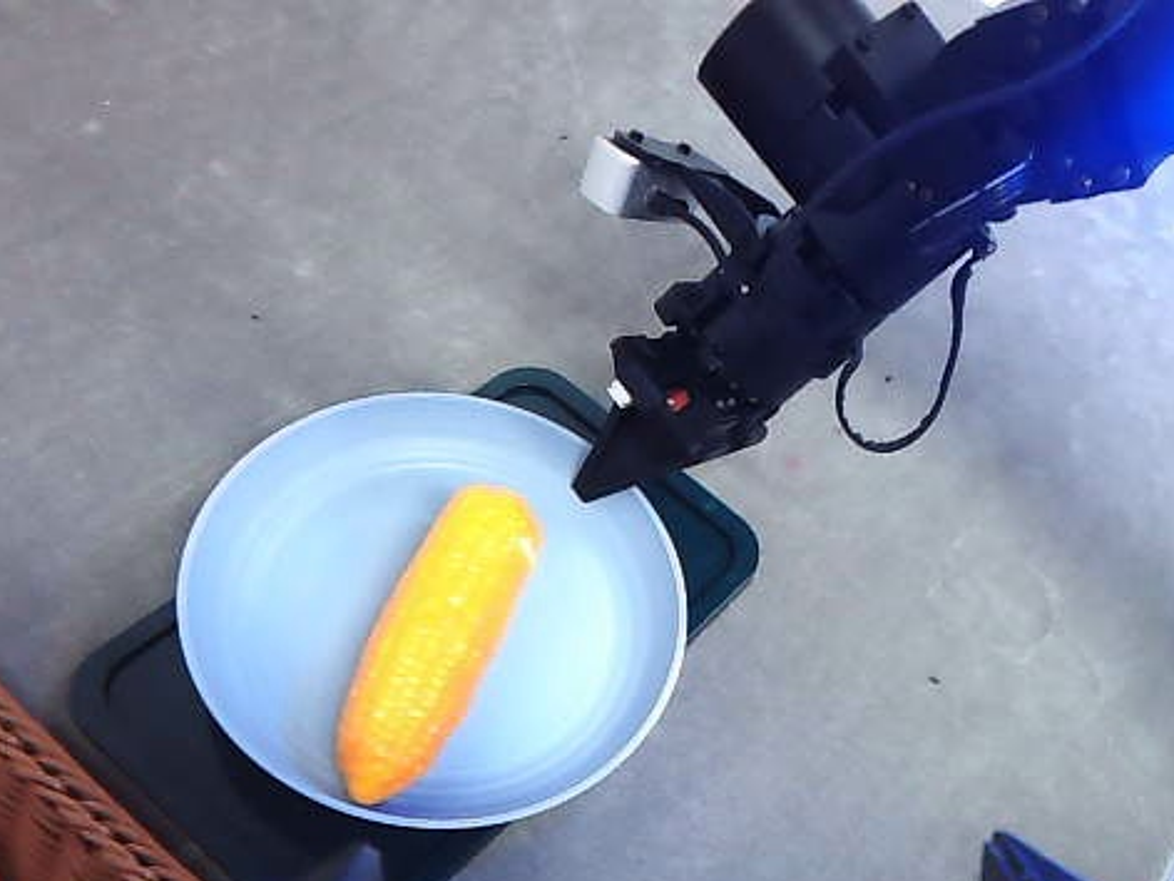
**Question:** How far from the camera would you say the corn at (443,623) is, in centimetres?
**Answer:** 43.9 cm

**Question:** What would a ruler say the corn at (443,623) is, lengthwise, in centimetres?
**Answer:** 14.3 cm

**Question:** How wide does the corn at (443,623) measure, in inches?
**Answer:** 1.8 in

